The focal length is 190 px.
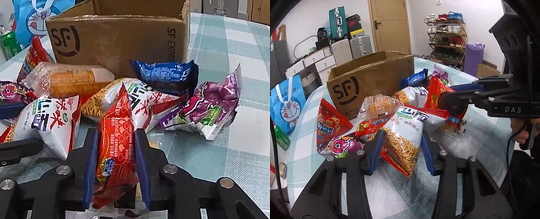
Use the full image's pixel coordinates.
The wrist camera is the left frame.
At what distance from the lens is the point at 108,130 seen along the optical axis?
12.0 cm

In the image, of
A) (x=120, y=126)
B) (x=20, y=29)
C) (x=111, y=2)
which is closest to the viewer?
(x=120, y=126)

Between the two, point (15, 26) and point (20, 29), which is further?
point (15, 26)

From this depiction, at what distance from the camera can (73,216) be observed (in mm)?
139

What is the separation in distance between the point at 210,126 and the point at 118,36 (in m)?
0.144

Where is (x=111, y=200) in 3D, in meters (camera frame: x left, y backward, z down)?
(0.015, -0.127, 0.068)

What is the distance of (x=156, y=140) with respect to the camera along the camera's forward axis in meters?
0.183

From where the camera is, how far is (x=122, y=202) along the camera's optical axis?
0.451 feet

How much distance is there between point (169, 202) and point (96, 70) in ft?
0.624

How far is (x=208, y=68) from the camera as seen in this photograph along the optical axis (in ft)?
0.948

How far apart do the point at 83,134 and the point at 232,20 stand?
0.531 m

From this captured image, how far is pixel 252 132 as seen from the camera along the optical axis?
18.8cm

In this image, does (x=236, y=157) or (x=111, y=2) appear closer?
(x=236, y=157)

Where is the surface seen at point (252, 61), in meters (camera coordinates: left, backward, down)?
(-0.225, -0.296, -0.082)

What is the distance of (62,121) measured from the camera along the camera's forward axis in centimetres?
15.0

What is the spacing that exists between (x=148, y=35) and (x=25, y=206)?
0.632 feet

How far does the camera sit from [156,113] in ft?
0.614
